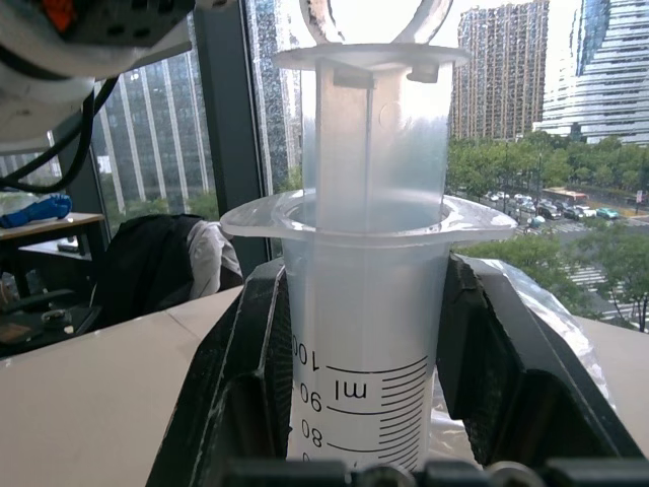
Please tell me the depth of the white plunger at pixel (373, 113) as seen from the camera. [meters] Roughly is fine. Tell me briefly.
0.07 meters from the camera.
Note to self: check how much farther the point at (611, 77) is from the camera than the point at (365, 406). [meters] Roughly is fine. Tell me briefly.
0.73 meters more distance.
Work out how far the point at (321, 409) is from the camera's viewpoint. [meters] Roughly is fine. Tell me briefly.
0.09 meters, roughly.
Roughly how far is the white plunger at pixel (373, 113) from the point at (528, 20) in the actual scene, in meters? Roughly is fine. Answer in a sentence.
It's about 1.02 meters.
If I drew a straight line from the point at (405, 125) to the point at (611, 77), how long would it be, in meters? Roughly is fine. Tell me briefly.
Close to 0.99 meters.
Is the distance from the camera to the point at (427, 193) greater than the distance to the point at (528, 20)? True or false?
false
How much distance separates the camera from the point at (352, 425), in meters? Roughly is fine. Tell me briefly.
0.08 meters from the camera.
